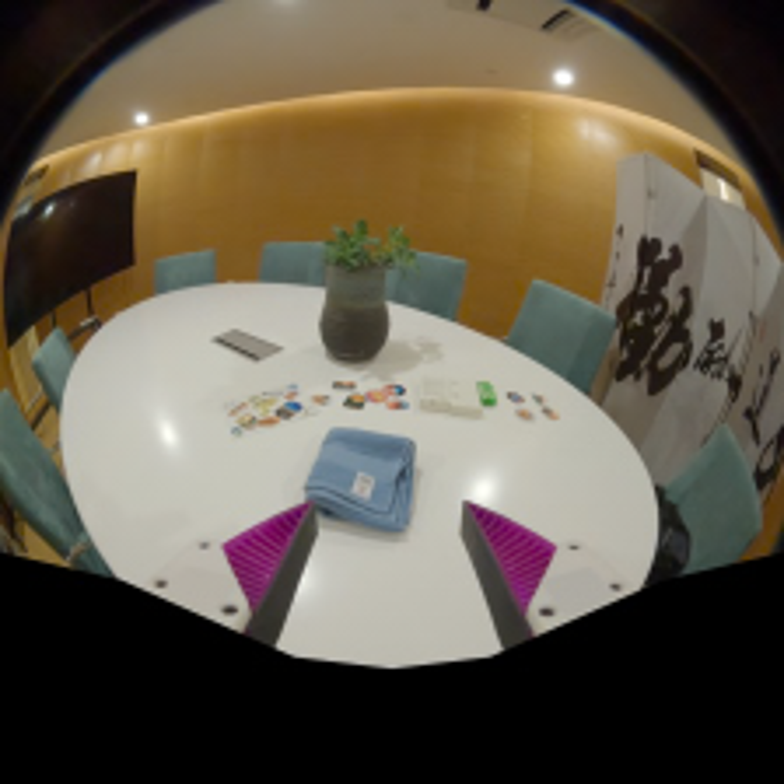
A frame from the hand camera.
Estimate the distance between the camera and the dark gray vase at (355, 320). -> Roughly 79.5 cm
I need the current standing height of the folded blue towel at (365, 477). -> Roughly 5.9 cm
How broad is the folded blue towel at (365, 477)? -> Roughly 16.3 cm
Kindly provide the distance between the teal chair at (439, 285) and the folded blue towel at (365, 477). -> Roughly 139.9 cm
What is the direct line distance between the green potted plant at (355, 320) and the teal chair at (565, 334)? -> Roughly 97.8 cm
